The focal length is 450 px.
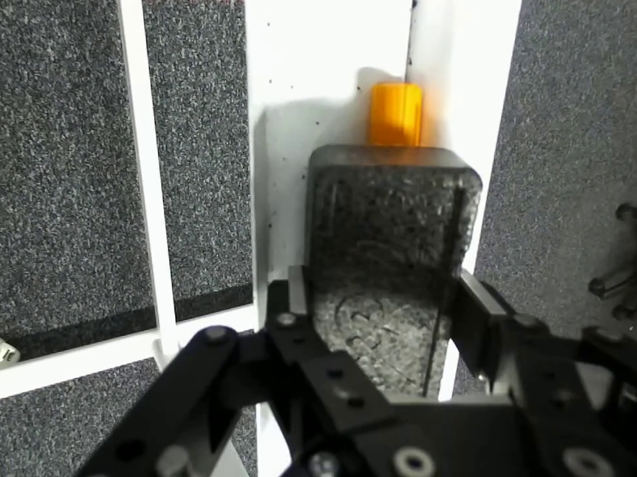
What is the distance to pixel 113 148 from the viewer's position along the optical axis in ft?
2.735

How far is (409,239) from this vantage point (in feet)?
0.468

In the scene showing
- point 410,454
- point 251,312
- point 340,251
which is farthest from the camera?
point 251,312

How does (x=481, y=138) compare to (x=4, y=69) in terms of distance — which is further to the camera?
(x=4, y=69)

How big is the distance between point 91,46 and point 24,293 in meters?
0.477

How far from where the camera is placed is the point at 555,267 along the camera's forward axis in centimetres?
179.0

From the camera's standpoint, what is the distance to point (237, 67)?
907 millimetres

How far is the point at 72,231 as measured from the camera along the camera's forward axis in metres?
0.843

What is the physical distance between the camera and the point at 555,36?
1365 mm

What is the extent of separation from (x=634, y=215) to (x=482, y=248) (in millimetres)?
808

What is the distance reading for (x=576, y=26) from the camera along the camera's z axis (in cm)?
139.5

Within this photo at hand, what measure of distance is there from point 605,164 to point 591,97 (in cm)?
30.1

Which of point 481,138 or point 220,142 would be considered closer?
point 481,138

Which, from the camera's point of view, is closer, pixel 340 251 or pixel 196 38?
pixel 340 251

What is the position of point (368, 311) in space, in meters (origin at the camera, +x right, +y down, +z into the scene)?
(0.016, 0.024, 0.150)

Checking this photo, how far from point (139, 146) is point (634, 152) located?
1835 millimetres

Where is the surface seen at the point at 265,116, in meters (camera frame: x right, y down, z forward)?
(-0.018, -0.041, 0.149)

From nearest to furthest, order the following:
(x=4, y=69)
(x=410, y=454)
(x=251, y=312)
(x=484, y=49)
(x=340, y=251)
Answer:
(x=410, y=454) < (x=340, y=251) < (x=484, y=49) < (x=4, y=69) < (x=251, y=312)

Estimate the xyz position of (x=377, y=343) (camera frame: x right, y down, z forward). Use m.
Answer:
(0.019, 0.035, 0.154)

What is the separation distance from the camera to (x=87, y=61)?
766mm

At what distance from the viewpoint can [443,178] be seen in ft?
0.452

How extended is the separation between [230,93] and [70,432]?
2.700 ft

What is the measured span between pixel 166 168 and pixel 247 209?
0.210m
